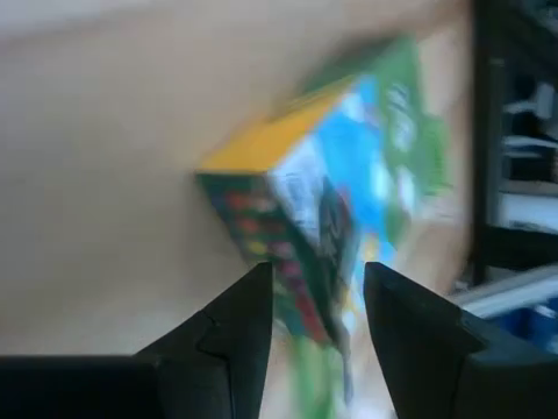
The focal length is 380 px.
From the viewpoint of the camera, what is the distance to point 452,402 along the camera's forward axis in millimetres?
60

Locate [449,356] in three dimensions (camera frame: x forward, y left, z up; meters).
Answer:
(0.061, -0.028, -0.024)

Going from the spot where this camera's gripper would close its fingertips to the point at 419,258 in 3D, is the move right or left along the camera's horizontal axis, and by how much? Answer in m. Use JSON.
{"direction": "right", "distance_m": 0.089}

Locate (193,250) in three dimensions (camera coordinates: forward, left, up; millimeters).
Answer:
(108, 24, -12)

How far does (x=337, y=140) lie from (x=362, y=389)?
0.164m

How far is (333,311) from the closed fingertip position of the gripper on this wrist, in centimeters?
1.3

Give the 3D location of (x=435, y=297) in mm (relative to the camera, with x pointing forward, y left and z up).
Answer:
(80, -34, -19)

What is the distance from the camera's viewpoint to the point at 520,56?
1.017ft

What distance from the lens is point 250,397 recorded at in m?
0.073

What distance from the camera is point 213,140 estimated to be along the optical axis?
10.9 centimetres

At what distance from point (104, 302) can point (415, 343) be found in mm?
70

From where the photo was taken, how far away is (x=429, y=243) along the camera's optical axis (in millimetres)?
287

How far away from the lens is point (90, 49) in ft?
0.263

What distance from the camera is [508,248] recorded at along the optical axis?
38.2 centimetres

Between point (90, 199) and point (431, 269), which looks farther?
point (431, 269)

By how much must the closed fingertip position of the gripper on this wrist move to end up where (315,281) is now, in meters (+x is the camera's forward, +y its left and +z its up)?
(0.001, 0.002, -0.001)

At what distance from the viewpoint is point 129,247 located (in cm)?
9.3

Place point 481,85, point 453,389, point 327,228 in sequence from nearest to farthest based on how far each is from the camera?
point 453,389
point 327,228
point 481,85

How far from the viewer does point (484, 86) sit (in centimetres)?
33.1

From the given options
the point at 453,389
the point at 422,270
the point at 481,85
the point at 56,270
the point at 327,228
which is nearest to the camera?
the point at 453,389

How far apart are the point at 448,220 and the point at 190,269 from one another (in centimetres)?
27.6

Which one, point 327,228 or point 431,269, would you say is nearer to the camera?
point 327,228

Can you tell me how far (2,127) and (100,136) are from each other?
18 mm

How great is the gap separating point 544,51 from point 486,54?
0.043 meters

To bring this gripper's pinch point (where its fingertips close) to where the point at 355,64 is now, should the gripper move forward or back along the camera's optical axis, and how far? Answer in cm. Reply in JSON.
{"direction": "forward", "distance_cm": 3.6}

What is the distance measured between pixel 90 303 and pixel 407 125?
0.436ft

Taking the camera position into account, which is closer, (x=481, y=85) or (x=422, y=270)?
(x=422, y=270)
